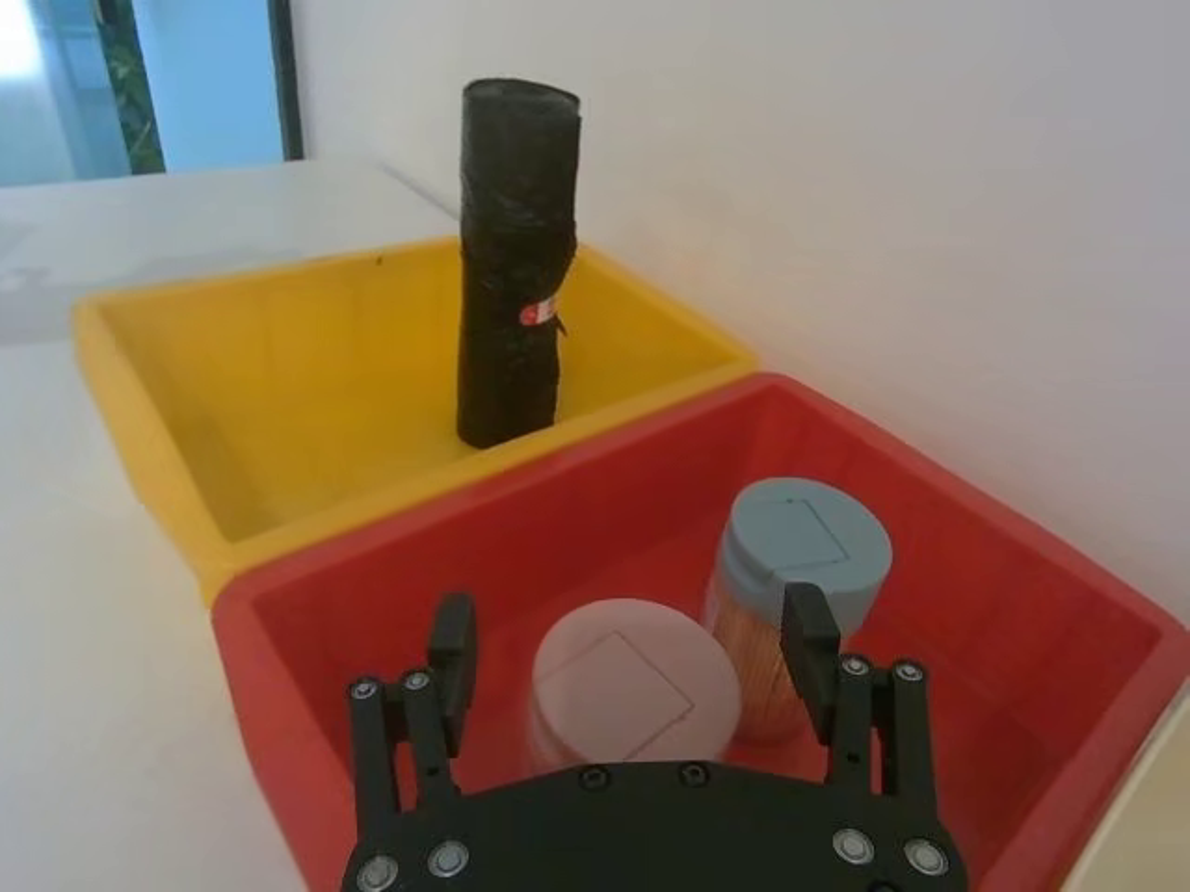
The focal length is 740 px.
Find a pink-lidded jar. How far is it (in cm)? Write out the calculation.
Location: (612, 690)
Edges: (532, 685), (736, 675)
Size in the image = sqrt((736 - 532)^2 + (685 - 675)^2) = 204 px
Actual size ≈ 4.9 cm
Distance = focal length * actual size / size in the image = 740 * 4.9 / 204 = 17.8 cm
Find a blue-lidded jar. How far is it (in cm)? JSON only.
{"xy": [804, 549], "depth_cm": 21.6}
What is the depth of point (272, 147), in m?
0.831
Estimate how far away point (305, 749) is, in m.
0.163
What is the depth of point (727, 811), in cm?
10.5
